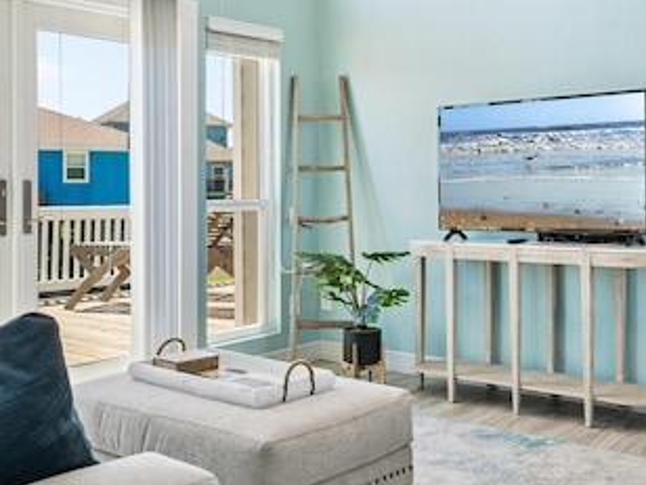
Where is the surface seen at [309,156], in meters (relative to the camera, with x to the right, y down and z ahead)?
(-0.09, -0.58, 5.41)

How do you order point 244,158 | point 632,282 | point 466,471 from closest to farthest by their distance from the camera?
point 466,471, point 632,282, point 244,158

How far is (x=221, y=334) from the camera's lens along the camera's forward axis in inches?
197

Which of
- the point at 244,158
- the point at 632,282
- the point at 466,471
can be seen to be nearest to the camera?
the point at 466,471

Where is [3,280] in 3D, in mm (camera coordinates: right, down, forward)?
(-1567, 180, 4026)

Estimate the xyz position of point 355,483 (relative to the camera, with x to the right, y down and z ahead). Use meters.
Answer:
(0.10, 0.73, 2.53)

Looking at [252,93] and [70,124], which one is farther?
[252,93]

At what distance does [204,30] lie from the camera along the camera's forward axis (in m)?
4.67

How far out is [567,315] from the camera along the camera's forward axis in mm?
4305

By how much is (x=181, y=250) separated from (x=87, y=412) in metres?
1.93

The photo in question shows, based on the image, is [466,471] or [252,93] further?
[252,93]

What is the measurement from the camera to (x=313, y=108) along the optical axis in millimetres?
5417

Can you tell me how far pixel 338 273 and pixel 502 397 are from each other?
43.8 inches

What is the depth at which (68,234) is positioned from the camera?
14.1ft

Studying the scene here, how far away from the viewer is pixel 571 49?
4245mm

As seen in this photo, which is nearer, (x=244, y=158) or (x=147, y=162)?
(x=147, y=162)

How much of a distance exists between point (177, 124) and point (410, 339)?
6.29 feet

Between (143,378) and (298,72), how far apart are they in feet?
9.86

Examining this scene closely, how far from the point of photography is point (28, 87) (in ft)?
13.3

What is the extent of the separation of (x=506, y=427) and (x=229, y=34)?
2.71 meters

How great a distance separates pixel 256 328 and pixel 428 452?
198 cm

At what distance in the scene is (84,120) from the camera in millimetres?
4317

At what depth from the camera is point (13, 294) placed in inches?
160
